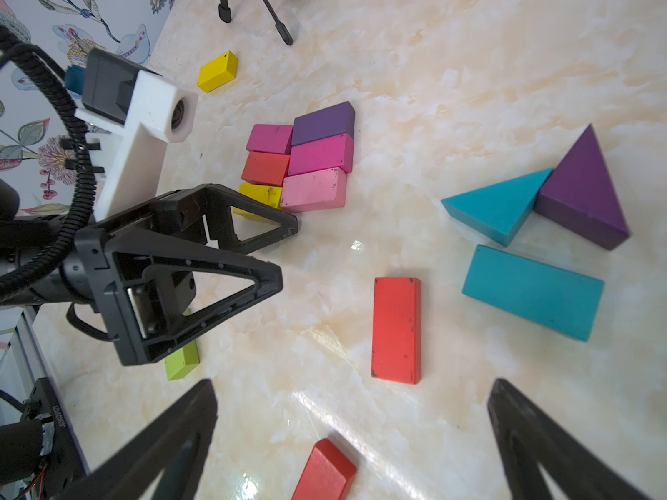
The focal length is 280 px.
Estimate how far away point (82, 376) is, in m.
0.384
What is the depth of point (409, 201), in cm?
21.3
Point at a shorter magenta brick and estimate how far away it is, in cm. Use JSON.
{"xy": [269, 138], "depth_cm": 28.7}
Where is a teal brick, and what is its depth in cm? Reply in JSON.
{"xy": [532, 292], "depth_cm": 15.0}
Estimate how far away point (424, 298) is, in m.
0.191
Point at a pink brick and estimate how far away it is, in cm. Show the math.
Pixel: (315, 188)
Opposite edges: (311, 172), (316, 209)
Size in the image = sqrt((316 - 311)^2 + (209 - 172)^2) = 37 px
Actual size ≈ 3.2 cm
Distance = focal length * actual size / size in the image = 280 * 3.2 / 37 = 24.2 cm
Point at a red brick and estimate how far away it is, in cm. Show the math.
Pixel: (265, 167)
Opposite edges: (263, 184), (267, 153)
Size in the image = sqrt((267 - 263)^2 + (184 - 153)^2) = 31 px
Actual size ≈ 3.1 cm
Distance = focal length * actual size / size in the image = 280 * 3.1 / 31 = 28.0 cm
